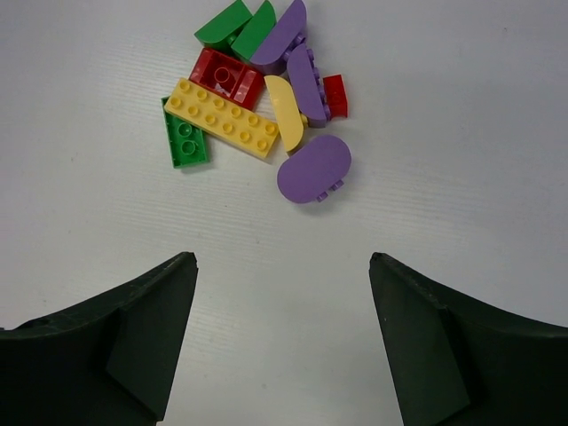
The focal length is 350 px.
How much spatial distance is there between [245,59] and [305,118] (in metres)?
0.07

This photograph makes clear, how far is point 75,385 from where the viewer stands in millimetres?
66

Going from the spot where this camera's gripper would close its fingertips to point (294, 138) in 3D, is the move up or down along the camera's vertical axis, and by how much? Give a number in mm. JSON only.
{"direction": "up", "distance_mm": 78}

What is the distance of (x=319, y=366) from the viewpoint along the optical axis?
12.10 inches

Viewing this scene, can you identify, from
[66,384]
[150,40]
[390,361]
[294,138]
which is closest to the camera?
[66,384]

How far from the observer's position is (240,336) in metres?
0.32

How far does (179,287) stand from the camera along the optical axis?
128mm

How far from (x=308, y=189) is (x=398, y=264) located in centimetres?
15.6

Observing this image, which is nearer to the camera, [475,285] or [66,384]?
[66,384]

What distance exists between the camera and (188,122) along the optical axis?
0.30 m

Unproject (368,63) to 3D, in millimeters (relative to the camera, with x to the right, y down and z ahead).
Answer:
(76, -127, 299)

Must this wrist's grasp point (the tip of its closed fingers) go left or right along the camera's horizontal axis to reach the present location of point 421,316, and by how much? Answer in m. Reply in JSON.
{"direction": "right", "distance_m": 0.036}

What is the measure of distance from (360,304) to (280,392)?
107 mm

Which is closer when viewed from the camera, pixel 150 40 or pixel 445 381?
pixel 445 381

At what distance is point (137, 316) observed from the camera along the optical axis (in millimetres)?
92

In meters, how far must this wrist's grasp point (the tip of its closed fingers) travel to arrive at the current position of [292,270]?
0.16

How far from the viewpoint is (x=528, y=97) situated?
11.22 inches

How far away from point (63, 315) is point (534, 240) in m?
0.33

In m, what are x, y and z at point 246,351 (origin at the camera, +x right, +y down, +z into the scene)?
(-0.031, 0.126, 0.314)

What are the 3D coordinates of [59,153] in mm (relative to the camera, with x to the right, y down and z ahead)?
(-211, -56, 331)

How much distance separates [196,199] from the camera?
317mm

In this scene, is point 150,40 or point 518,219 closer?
point 518,219

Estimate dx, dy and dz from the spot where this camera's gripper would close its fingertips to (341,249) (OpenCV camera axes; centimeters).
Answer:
(5.2, 1.2, 15.5)

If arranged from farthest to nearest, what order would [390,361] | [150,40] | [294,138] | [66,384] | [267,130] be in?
[150,40] > [267,130] > [294,138] > [390,361] > [66,384]

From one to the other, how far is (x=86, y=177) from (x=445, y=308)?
337 mm

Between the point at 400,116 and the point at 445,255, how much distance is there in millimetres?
123

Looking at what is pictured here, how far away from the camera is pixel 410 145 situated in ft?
0.97
